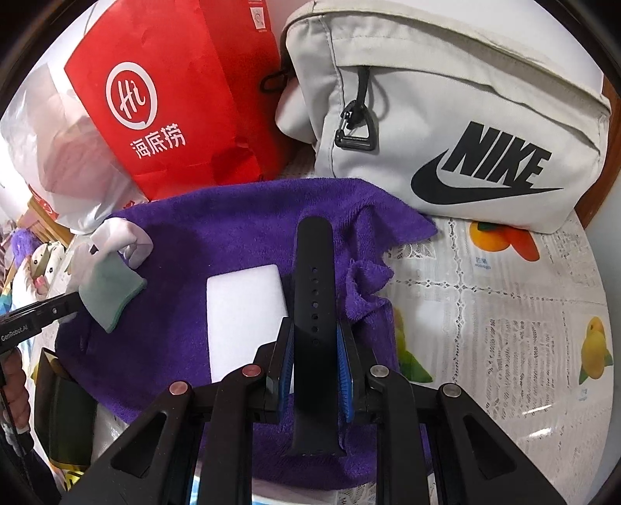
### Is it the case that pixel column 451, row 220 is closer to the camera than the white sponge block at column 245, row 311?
no

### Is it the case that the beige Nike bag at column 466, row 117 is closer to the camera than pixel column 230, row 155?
yes

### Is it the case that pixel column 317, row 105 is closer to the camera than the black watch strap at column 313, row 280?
no

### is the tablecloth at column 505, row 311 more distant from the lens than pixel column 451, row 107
yes

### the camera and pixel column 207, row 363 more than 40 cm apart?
no

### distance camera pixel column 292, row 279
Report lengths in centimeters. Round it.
17

